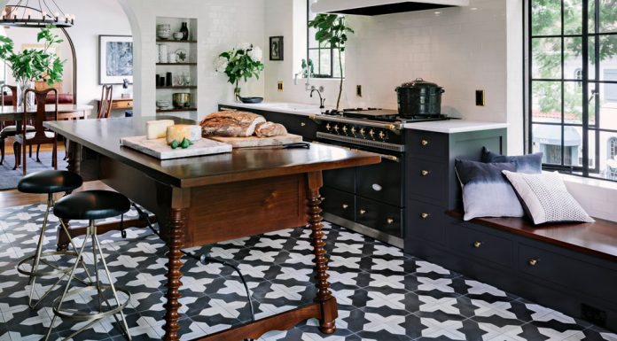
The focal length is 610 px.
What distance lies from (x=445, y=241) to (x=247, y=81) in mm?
4267

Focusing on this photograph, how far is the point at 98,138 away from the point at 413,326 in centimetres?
222

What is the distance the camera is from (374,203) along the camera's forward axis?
516 centimetres

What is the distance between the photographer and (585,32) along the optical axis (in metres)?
4.30

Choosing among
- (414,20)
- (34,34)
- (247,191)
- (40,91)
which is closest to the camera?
(247,191)

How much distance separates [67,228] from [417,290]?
9.14ft

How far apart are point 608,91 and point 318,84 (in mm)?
3415

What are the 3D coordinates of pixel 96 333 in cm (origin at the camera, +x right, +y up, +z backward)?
(-117, -90, -337)

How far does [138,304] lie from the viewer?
3811 mm

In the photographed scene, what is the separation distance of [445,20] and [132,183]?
3.00 meters

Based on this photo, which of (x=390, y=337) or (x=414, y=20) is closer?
(x=390, y=337)

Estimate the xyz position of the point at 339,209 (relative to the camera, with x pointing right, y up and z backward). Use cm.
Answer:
(29, -36, -560)

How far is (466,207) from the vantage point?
427 centimetres

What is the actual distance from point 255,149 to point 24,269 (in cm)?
220

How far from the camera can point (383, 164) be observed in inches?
197

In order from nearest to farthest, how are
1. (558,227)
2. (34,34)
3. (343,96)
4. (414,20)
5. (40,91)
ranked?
(558,227) < (414,20) < (343,96) < (40,91) < (34,34)

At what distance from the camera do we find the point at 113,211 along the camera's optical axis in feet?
10.7

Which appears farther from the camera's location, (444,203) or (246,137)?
(444,203)

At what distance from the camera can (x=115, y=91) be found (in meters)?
13.8

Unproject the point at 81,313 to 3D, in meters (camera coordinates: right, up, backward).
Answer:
(-1.36, -0.85, -3.67)

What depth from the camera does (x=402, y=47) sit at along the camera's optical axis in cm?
567

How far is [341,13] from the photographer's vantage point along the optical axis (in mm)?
5797

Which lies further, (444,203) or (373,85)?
(373,85)
